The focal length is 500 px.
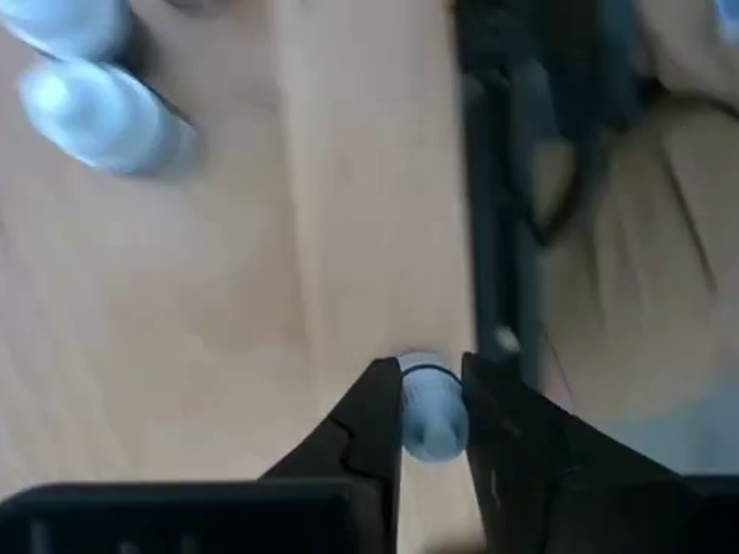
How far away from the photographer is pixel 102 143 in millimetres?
80

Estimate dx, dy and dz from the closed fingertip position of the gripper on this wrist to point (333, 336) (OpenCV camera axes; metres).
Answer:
(-0.022, -0.004, 0.025)

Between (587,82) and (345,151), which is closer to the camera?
(587,82)

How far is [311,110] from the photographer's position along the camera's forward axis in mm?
124

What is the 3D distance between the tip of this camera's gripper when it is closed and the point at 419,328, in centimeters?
2.9

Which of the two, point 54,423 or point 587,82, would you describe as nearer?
point 587,82

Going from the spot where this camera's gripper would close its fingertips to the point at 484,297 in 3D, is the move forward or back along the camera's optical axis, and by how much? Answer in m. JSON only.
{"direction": "forward", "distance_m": 0.031}

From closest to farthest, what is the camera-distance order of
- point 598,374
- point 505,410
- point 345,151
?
point 505,410
point 345,151
point 598,374

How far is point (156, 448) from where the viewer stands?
0.132 metres

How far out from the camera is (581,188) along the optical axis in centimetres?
11.8

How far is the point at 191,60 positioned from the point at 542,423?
0.109 m

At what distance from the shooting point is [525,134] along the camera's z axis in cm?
13.3

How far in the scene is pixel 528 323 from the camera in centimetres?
14.4

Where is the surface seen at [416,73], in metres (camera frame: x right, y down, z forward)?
(0.012, -0.052, 0.126)

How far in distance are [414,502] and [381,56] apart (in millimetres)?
124

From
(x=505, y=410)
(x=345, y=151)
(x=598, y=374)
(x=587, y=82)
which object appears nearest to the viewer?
(x=505, y=410)

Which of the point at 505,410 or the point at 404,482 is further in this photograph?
the point at 404,482

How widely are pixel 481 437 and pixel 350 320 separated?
0.057m

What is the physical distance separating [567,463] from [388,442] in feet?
0.076

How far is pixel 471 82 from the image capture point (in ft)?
0.422

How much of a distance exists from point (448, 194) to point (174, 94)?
72 millimetres

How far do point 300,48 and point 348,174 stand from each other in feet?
0.105

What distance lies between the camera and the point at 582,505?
5.2cm

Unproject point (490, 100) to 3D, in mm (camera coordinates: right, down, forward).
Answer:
(32, -46, 130)

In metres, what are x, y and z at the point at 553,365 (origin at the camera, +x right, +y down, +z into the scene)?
(0.056, 0.027, 0.151)

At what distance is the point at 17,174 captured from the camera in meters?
0.117

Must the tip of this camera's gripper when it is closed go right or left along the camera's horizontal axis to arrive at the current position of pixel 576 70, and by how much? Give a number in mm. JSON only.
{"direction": "right", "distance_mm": 29}
